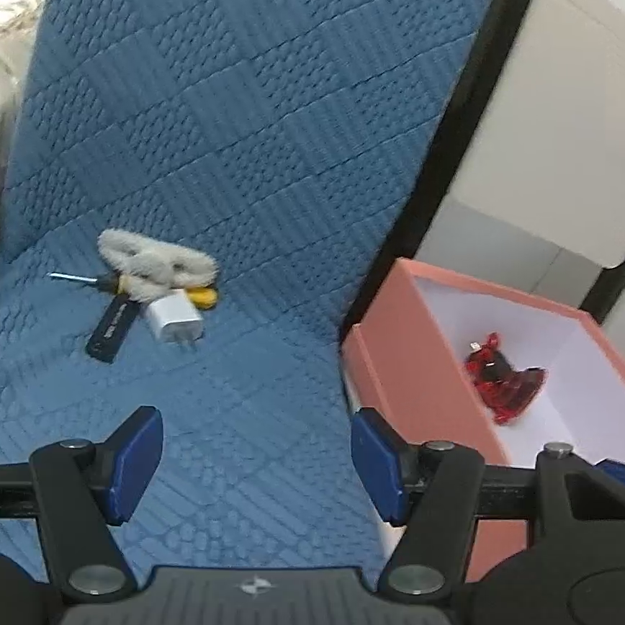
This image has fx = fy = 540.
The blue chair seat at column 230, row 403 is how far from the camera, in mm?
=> I'd say 456 mm.
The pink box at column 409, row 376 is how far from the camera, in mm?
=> I'd say 451 mm.
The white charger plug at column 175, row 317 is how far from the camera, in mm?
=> I'd say 477 mm.
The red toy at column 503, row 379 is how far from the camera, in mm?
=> I'd say 544 mm.
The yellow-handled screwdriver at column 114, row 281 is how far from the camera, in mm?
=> I'd say 502 mm.
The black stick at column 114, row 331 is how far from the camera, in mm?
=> I'd say 461 mm.
